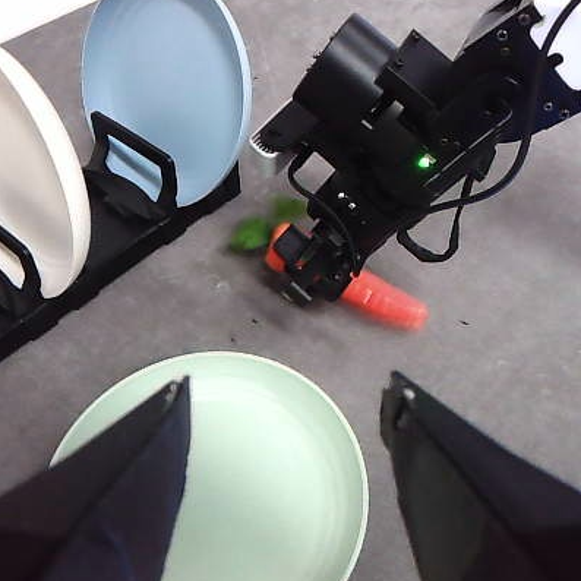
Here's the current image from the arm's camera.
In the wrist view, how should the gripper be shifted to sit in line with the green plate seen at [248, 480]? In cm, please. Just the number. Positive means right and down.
-2.6, 21.3
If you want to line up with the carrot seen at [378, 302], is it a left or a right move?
right
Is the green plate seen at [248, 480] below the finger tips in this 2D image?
yes
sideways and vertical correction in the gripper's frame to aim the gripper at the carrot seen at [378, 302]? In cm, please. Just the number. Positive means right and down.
7.0, 13.9
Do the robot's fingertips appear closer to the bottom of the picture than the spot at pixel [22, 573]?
no
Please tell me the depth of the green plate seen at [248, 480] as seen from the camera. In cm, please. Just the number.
43.1
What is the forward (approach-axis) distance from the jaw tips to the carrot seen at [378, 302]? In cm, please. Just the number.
35.9
